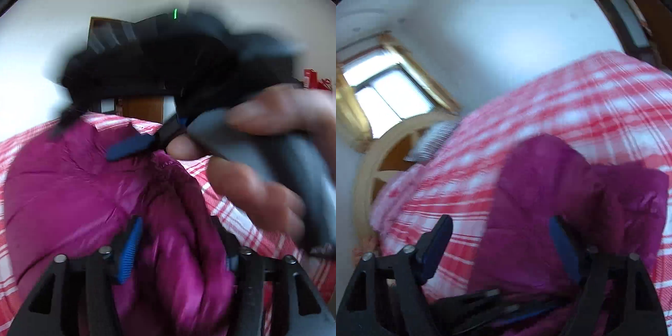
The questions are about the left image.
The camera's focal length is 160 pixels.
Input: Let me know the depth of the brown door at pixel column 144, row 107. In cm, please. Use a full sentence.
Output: The estimated depth of the brown door at pixel column 144, row 107 from the camera is 248.5 cm.
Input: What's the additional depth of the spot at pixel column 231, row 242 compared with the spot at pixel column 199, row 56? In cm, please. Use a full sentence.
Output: Relative to the camera, the spot at pixel column 231, row 242 is deeper than the spot at pixel column 199, row 56 by 2.8 cm.
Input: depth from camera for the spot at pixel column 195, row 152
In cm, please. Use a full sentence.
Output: The picture puts the spot at pixel column 195, row 152 at a depth of 9.8 cm.
